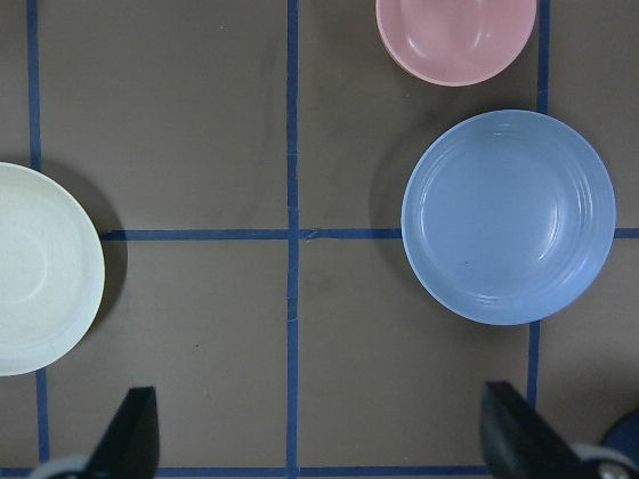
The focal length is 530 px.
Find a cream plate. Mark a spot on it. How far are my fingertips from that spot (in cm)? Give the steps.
Where the fingertips would meet: at (315, 396), depth ≈ 16.0 cm
Cream plate: at (1, 268), depth ≈ 50.9 cm
Forward = object depth - fingertip depth = 50.9 - 16.0 = 34.9 cm
Right of the fingertips ≈ -27.5 cm
Down from the fingertips ≈ 0.3 cm
Straight-line distance = √(forward² + right² + down²) = √(34.9² + (-27.5)² + 0.3²) = 44.4 cm
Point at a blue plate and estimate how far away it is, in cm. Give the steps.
Pixel: (510, 216)
Edges: (403, 238), (613, 196)
Size in the image = √((613 - 403)² + (238 - 196)²) = 214 px
True size ≈ 19.7 cm
Distance = focal length · true size / size in the image = 530 · 19.7 / 214 = 48.8 cm
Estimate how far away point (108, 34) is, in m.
0.500
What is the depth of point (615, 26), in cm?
50.3
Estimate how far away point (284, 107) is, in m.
0.506
